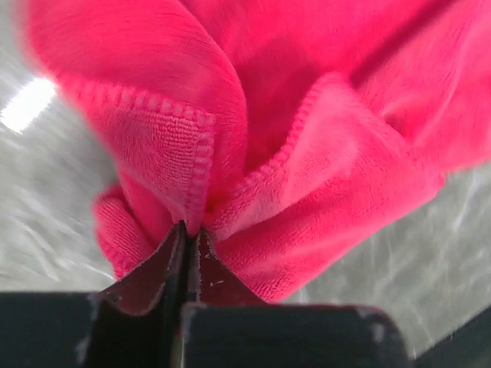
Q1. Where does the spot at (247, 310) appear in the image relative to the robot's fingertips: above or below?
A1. Below.

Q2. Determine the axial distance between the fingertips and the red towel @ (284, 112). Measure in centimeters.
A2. 6.9 cm.

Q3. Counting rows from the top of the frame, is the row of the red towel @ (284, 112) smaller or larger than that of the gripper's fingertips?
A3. Smaller.

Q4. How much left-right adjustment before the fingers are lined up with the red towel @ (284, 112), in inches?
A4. 1.8 in right.

